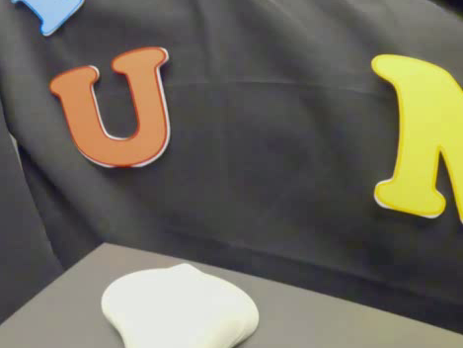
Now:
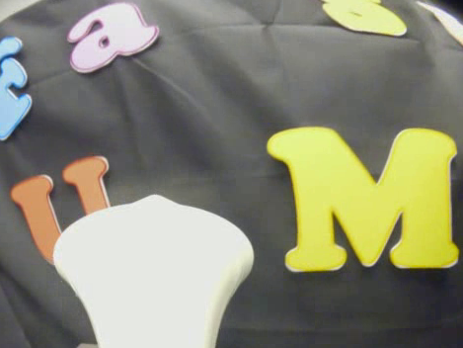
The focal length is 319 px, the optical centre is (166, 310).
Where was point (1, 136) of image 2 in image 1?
[46, 32]
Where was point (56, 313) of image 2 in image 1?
[83, 211]
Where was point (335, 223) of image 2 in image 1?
[440, 166]
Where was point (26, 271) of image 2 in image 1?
[57, 164]
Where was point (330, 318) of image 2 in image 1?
[407, 274]
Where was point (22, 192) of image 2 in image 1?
[62, 83]
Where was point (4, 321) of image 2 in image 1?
[27, 224]
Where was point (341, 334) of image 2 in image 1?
[413, 296]
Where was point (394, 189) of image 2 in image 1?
out of view
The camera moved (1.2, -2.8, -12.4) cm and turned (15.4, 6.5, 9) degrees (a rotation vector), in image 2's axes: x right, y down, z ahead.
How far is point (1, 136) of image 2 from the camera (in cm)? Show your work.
Match in image 1: (46, 32)
Lens distortion: too large to triangulate
Depth by eye ≈ 59.8 cm
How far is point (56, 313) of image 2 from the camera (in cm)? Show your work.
Match in image 1: (83, 211)
Lens distortion: too large to triangulate
Depth by eye ≈ 82.6 cm
